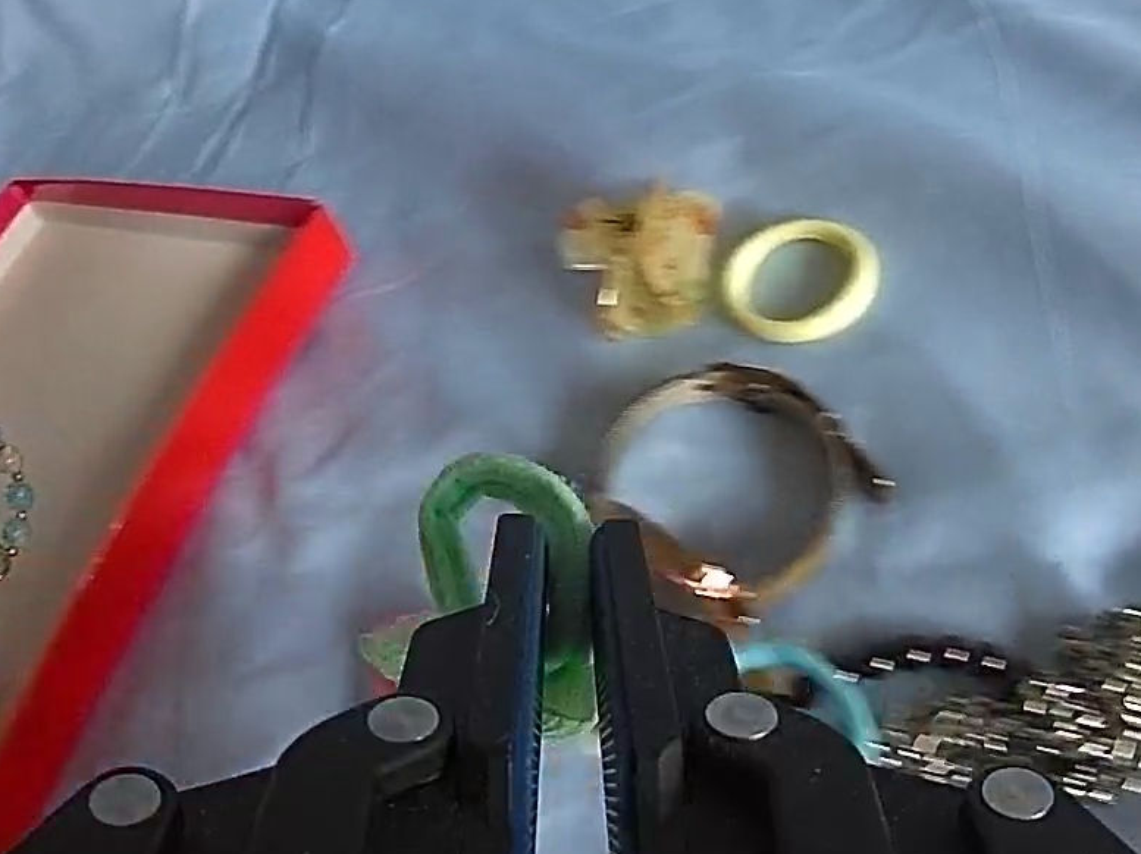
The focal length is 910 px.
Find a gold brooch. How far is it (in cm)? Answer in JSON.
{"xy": [642, 257], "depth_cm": 23.1}
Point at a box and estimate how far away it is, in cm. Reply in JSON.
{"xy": [172, 198], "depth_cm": 32.7}
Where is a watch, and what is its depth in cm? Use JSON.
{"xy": [745, 477], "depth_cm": 20.2}
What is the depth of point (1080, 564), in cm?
15.8
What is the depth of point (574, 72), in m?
0.308
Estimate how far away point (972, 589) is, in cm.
16.5
